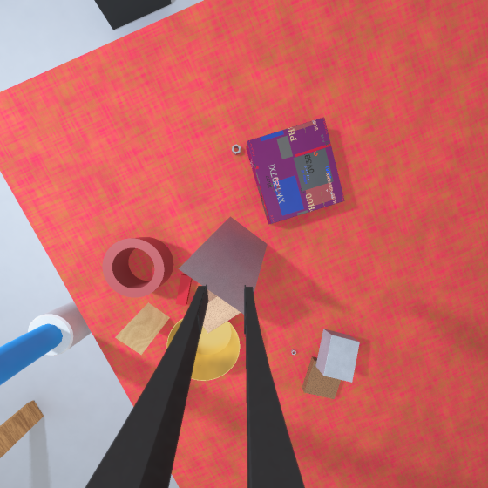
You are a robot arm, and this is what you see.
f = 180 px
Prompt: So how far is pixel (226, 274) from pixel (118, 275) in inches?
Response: 9 inches

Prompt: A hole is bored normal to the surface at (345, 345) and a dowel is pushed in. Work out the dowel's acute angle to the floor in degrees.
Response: 80 degrees

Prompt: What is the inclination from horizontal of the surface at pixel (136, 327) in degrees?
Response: 57 degrees

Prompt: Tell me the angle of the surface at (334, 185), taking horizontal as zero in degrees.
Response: 0 degrees

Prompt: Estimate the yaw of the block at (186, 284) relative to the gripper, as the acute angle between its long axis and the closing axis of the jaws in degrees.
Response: 79 degrees

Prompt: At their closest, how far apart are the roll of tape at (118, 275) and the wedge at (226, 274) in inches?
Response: 3 inches

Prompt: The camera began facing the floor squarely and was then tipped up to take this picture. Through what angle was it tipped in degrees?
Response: 6 degrees

